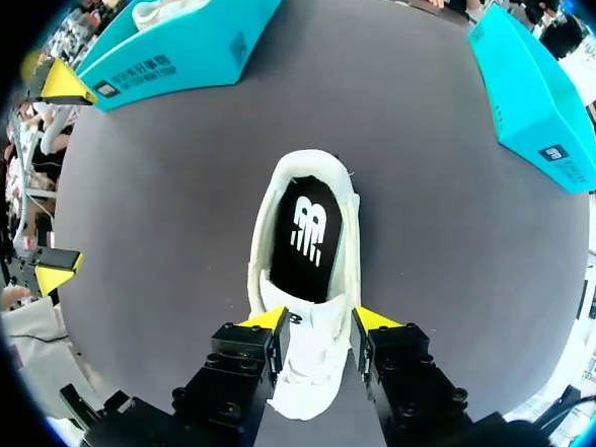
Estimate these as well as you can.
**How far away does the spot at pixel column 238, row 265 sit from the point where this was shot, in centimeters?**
23.6 cm

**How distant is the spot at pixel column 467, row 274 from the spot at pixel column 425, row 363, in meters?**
0.234 m

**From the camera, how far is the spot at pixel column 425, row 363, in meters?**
0.059 m

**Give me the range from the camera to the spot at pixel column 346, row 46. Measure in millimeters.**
234 mm

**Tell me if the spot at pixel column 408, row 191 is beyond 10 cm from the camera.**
Yes

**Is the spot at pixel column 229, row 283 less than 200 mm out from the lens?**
No

